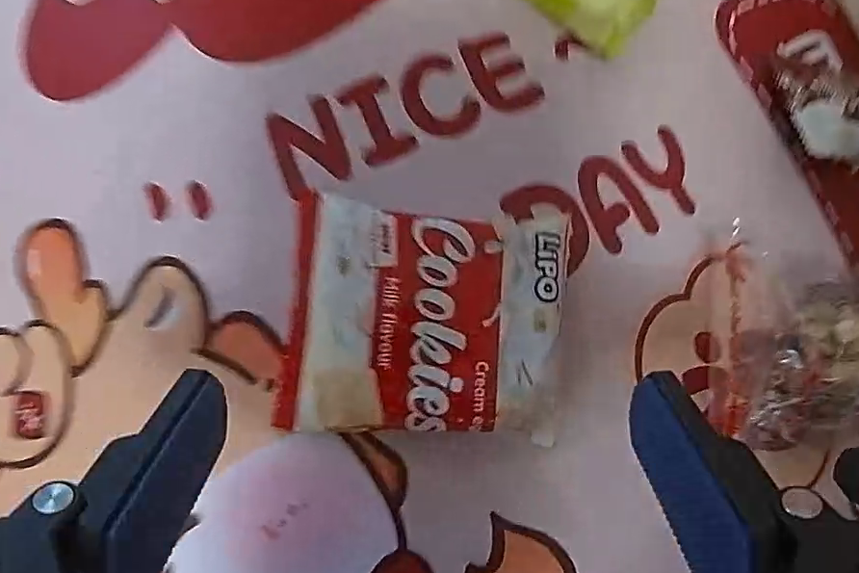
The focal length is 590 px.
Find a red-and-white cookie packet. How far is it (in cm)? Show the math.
Location: (422, 324)
Edges: (294, 311), (558, 332)
Apparent size = √((558 - 294)² + (332 - 311)²) = 265 px
Physical size ≈ 7.4 cm
Distance = focal length · physical size / apparent size = 590 · 7.4 / 265 = 16.5 cm
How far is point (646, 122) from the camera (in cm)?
19.7
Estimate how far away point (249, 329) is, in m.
0.170
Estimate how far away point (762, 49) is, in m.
0.212
